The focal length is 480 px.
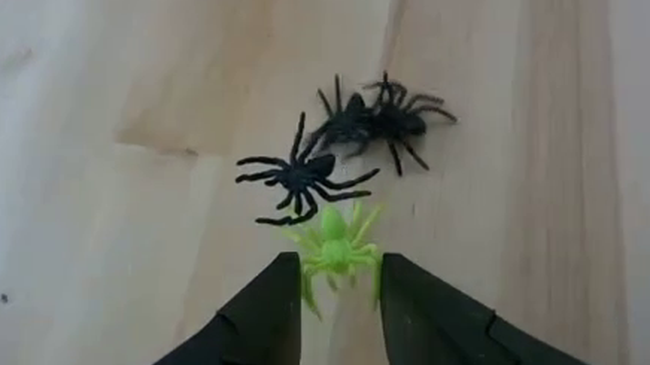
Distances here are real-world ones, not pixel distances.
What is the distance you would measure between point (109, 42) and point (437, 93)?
0.418ft

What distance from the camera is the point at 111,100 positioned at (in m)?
0.18

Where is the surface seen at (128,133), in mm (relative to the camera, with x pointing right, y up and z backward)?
(-71, 18, -171)

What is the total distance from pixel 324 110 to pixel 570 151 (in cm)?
7.7

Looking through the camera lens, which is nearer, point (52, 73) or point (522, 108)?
point (522, 108)

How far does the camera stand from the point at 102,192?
0.536 feet

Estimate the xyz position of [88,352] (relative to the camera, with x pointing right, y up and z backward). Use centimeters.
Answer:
(-7.3, -5.3, -14.4)

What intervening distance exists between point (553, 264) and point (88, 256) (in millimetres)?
144

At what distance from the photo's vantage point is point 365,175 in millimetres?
153

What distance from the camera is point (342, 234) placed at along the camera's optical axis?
0.383ft

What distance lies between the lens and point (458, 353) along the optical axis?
6.7 centimetres

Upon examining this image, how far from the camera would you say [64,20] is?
0.20 m

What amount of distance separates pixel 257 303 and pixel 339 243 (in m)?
0.04

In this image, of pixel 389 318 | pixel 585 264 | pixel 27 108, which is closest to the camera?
pixel 389 318

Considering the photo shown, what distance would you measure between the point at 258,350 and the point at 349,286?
3.22 inches

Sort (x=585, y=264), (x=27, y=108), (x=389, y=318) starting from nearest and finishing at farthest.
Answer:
1. (x=389, y=318)
2. (x=585, y=264)
3. (x=27, y=108)

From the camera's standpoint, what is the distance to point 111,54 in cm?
18.5

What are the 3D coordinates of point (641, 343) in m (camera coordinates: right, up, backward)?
(0.082, -0.042, -0.128)

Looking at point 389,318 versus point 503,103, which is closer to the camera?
point 389,318

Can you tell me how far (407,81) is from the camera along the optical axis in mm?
165

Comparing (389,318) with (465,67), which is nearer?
(389,318)

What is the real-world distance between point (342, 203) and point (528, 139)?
61 millimetres

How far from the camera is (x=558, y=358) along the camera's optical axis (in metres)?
0.06
